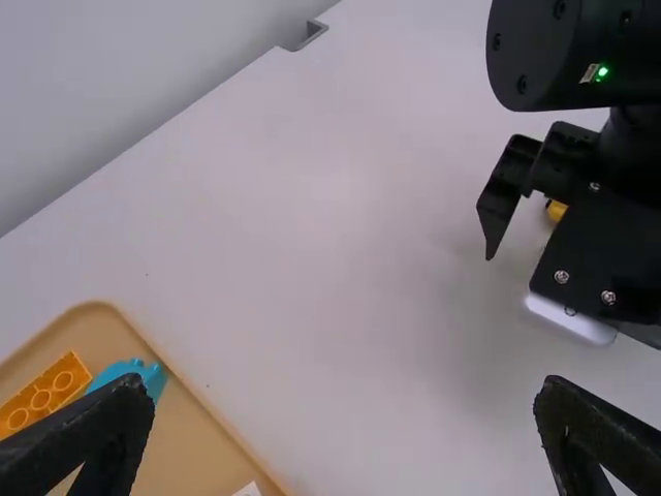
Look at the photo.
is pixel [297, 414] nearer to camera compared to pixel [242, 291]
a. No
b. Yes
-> b. Yes
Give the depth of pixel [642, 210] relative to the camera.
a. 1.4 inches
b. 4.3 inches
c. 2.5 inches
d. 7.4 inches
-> d. 7.4 inches
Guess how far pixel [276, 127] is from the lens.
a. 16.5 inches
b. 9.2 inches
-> a. 16.5 inches
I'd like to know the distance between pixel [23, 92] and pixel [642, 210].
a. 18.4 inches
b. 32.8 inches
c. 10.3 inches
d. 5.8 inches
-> a. 18.4 inches
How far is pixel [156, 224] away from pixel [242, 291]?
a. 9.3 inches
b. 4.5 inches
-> b. 4.5 inches
